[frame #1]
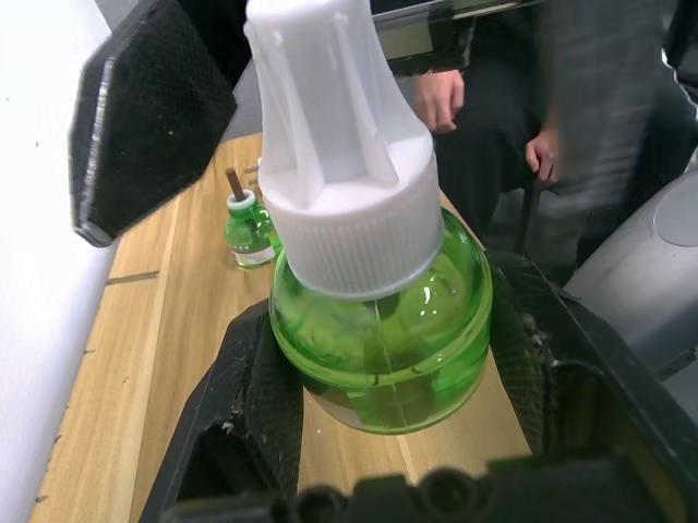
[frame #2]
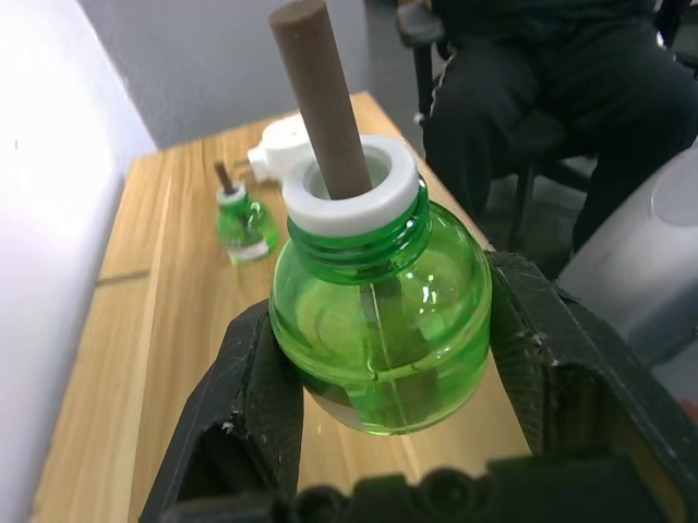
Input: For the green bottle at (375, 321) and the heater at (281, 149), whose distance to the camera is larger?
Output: It would be the heater.
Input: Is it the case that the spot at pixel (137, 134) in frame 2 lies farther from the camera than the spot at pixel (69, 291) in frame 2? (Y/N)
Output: Y.
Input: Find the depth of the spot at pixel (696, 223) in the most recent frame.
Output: About 10.4 in.
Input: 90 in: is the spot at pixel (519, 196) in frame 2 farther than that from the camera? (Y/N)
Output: N.
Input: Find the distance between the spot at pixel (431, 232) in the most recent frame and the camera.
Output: Its depth is about 3.0 in.
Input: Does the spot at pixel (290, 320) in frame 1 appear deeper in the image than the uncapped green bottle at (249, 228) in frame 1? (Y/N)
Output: N.
